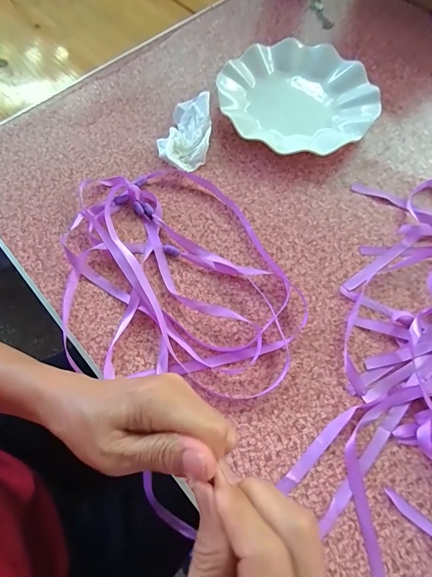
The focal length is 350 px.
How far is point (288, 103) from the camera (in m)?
0.425
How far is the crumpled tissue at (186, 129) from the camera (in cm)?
41.8
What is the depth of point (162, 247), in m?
0.342
